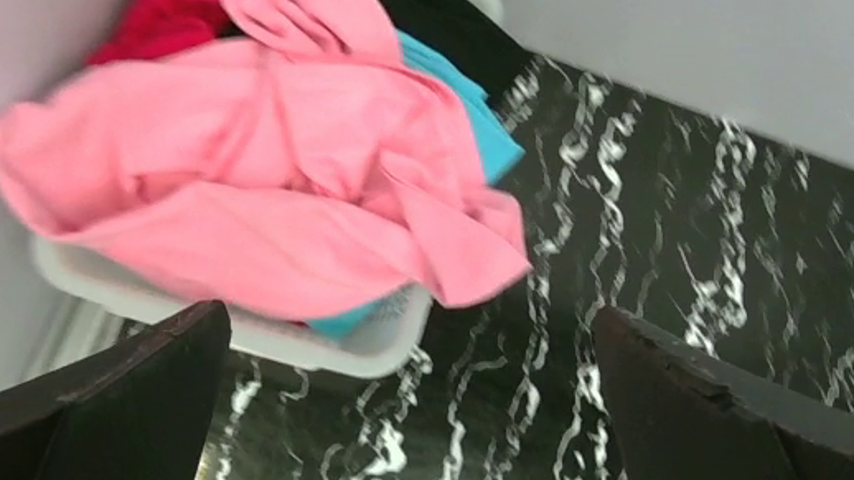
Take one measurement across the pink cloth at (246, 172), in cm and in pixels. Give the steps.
Actual size ≈ 23.9 cm
Endpoints: (111, 256), (411, 71)
Apparent size = sqrt((411 - 111)^2 + (256 - 71)^2) = 352 px
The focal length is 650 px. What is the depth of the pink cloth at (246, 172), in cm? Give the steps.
Depth = focal length * actual size / apparent size = 650 * 23.9 / 352 = 44.1 cm
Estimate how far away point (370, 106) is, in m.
0.453
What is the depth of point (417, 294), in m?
0.456
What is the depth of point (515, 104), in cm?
63.4
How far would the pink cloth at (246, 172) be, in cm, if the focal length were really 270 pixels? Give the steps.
Depth = focal length * actual size / apparent size = 270 * 23.9 / 352 = 18.3 cm
